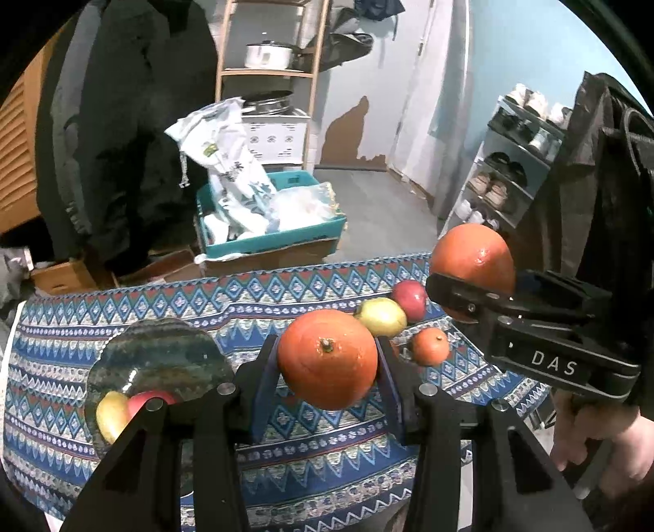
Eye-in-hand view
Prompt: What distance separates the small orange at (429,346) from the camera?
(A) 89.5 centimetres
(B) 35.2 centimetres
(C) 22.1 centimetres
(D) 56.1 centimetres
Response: B

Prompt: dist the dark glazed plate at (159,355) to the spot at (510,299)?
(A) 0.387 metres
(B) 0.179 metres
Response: A

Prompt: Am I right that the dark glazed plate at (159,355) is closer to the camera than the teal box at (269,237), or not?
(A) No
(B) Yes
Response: B

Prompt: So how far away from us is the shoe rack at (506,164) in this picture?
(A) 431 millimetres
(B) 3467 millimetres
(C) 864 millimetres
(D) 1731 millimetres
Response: C

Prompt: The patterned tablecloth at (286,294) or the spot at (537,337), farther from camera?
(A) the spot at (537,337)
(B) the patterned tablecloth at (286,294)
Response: B

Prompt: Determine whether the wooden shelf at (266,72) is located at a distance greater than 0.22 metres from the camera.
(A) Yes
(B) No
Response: A

